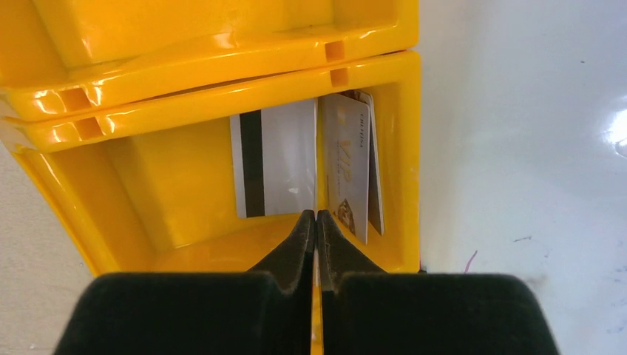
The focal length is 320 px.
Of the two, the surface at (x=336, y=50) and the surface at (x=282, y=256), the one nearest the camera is the surface at (x=282, y=256).
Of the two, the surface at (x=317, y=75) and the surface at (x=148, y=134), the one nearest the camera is the surface at (x=317, y=75).
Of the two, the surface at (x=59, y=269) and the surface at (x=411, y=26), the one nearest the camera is the surface at (x=411, y=26).
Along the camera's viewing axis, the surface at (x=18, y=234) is 191mm out.
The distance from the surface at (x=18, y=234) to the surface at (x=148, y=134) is 101mm.
